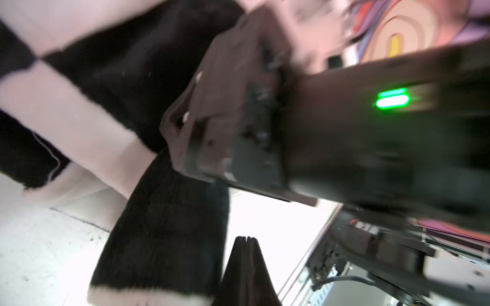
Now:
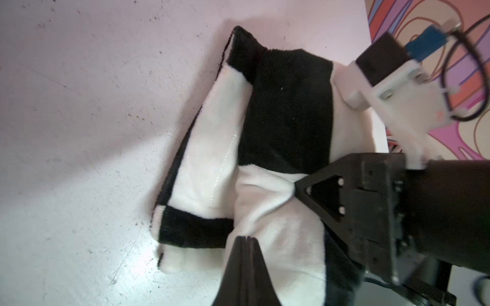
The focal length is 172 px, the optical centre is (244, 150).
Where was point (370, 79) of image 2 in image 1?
moved
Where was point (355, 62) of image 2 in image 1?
moved
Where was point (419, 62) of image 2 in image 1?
moved
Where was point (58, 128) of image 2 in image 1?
out of view
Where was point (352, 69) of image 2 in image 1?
moved
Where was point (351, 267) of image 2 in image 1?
moved
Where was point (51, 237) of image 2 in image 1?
out of view
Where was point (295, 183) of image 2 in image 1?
moved
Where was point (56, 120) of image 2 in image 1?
out of view
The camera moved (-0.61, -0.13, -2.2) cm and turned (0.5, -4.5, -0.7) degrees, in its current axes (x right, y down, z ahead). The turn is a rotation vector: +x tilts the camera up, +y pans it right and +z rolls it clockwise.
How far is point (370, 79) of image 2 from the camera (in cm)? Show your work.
In image 1: it moved, so can't triangulate
Estimated depth: about 13.8 cm
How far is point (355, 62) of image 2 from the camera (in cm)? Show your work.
In image 1: it moved, so can't triangulate
Estimated depth: about 15.0 cm
